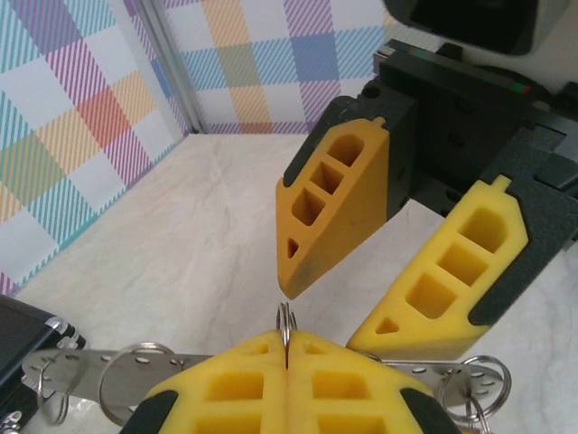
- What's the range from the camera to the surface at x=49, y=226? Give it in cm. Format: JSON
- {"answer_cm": 60.2}
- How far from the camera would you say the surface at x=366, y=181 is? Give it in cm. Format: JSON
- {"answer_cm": 12.2}
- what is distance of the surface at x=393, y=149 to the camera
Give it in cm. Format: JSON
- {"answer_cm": 12.7}
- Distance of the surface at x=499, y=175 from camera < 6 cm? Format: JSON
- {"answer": false}
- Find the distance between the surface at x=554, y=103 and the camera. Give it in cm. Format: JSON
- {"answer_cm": 10.8}
